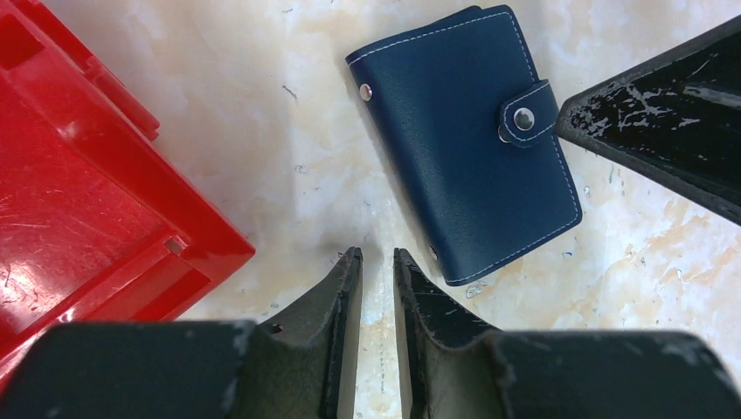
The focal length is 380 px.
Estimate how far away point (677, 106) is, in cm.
9.9
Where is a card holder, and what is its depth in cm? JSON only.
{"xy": [461, 105], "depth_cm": 15.5}
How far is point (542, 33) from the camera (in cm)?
18.9
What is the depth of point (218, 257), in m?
0.107
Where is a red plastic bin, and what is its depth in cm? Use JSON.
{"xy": [119, 246], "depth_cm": 13.2}
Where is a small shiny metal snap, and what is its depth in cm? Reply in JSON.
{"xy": [523, 113], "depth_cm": 15.9}
